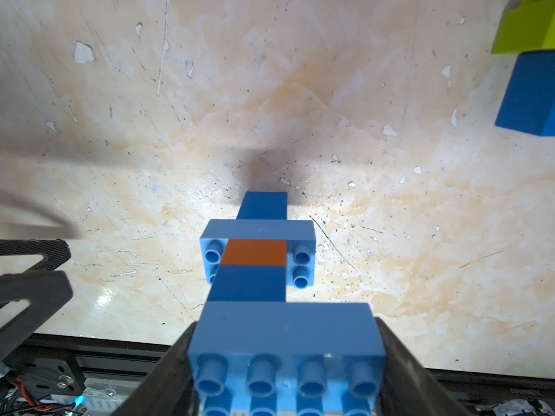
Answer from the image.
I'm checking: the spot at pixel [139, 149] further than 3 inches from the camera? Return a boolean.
true
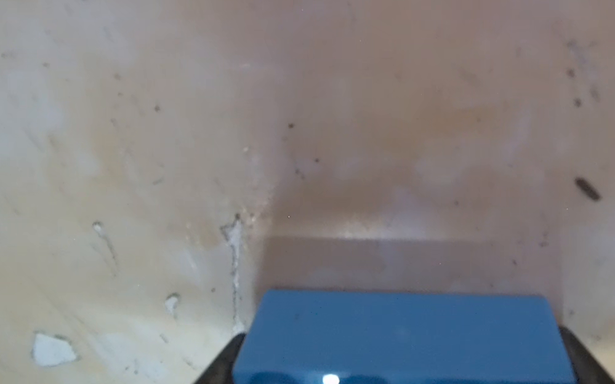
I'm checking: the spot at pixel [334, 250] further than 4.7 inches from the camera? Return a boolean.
false
